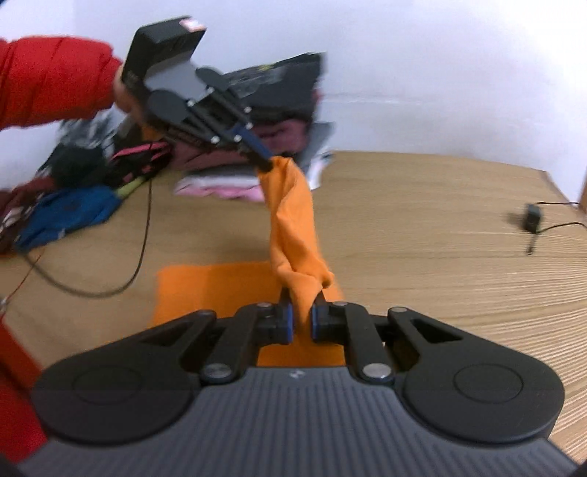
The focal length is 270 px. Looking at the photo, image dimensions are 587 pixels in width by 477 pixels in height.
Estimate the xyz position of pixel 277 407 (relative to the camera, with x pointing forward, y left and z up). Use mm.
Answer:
(46, 4, -32)

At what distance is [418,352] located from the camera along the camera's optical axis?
0.210 feet

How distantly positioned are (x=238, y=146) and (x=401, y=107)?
1.951 feet

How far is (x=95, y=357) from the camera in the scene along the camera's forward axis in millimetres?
53

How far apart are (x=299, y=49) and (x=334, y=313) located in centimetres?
73.2

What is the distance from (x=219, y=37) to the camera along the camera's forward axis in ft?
1.92

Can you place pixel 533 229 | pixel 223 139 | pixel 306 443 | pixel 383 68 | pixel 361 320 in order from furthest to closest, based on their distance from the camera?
pixel 383 68 > pixel 533 229 > pixel 223 139 > pixel 361 320 > pixel 306 443

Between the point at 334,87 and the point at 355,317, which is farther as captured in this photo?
the point at 334,87

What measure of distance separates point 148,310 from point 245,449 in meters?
0.35

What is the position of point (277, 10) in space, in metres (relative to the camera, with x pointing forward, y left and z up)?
(0.533, 0.063, 0.630)

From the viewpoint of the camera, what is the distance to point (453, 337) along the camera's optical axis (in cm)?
7.2

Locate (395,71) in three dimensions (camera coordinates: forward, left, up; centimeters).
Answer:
(59.4, -25.5, 46.4)

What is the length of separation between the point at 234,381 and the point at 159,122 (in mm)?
243

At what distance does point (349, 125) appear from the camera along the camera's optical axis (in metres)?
0.70

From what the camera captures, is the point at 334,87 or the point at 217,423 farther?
the point at 334,87

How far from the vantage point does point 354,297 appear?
0.31 meters

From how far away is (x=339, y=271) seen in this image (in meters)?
0.35

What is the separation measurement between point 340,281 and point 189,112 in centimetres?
26.2

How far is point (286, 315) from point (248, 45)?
2.518ft

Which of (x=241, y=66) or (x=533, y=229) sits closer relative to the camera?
(x=533, y=229)

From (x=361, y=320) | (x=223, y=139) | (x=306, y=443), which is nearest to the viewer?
(x=306, y=443)

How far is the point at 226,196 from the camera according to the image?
1.831ft

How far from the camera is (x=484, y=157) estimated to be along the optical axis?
0.68 metres
